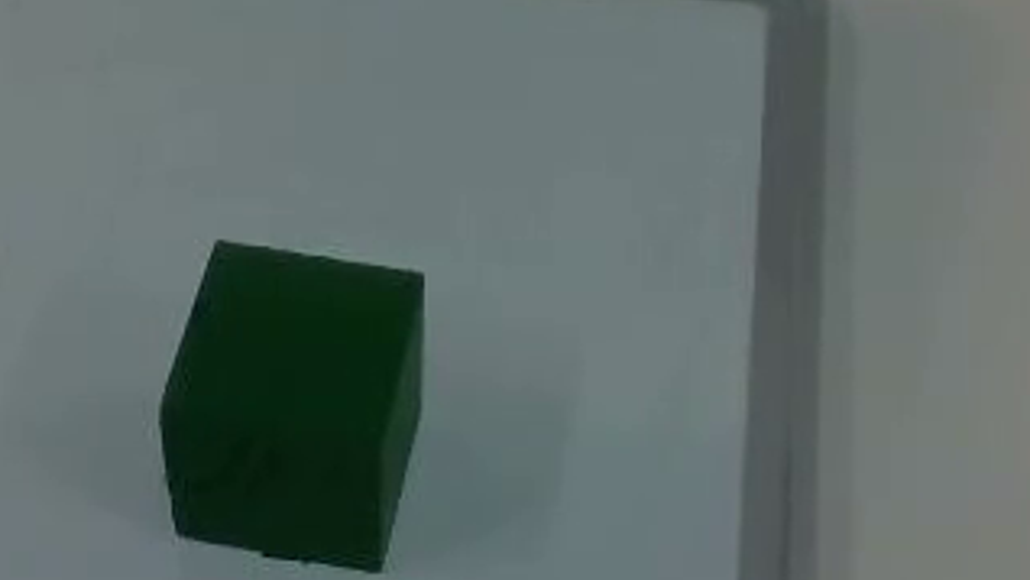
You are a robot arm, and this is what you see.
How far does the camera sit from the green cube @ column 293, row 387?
16.1 inches
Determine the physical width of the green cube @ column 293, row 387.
2.2 inches
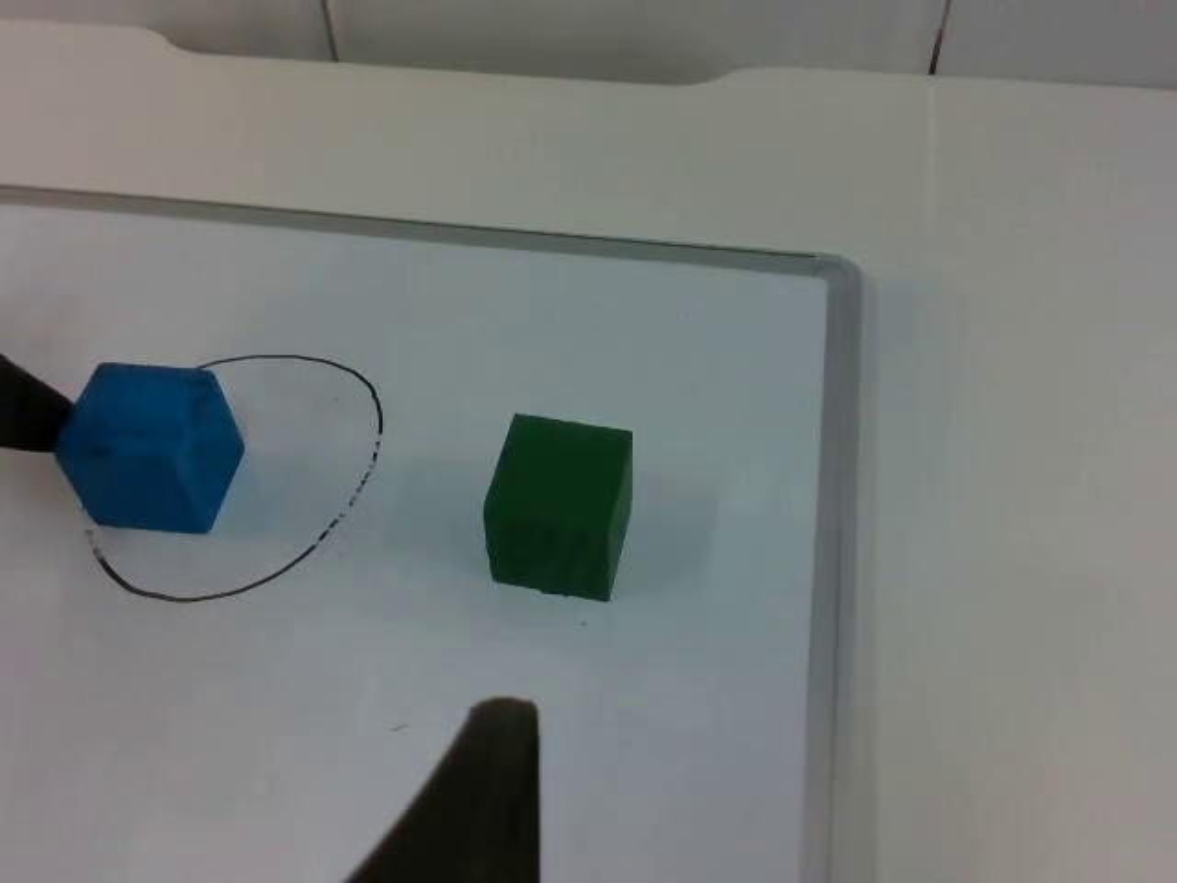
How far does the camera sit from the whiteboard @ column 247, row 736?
15.9 inches
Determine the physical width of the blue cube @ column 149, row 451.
3.0 inches
